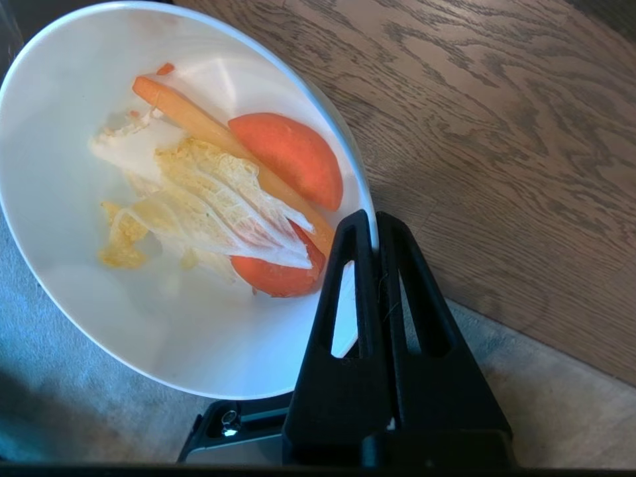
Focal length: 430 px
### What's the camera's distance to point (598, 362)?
72 centimetres

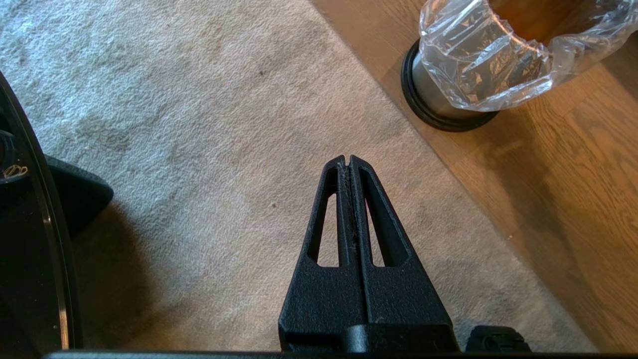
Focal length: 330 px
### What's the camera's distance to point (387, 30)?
72 centimetres

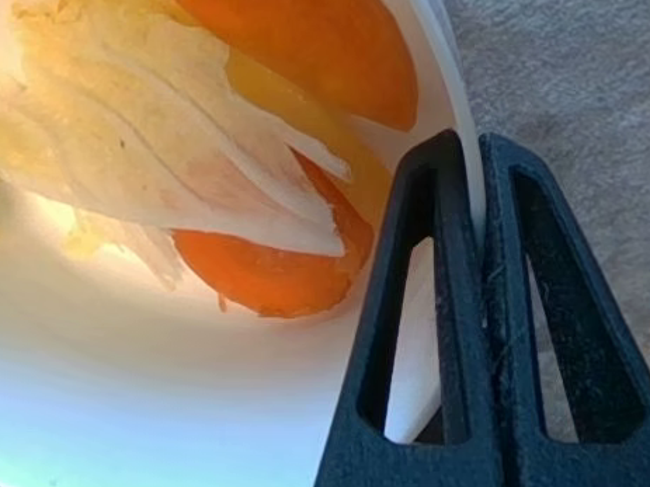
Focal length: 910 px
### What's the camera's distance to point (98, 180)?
15 centimetres

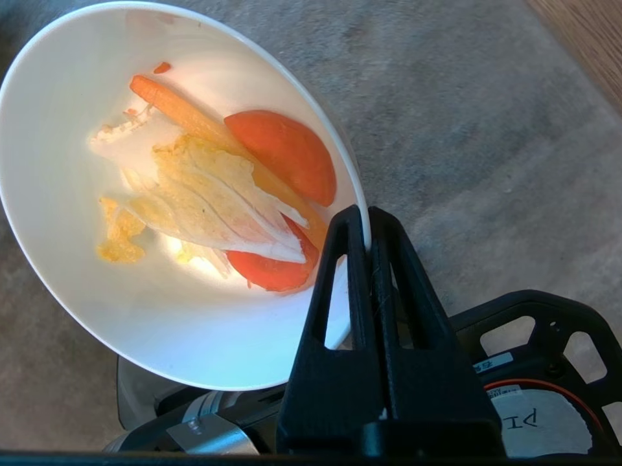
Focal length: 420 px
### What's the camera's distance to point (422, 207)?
74 centimetres

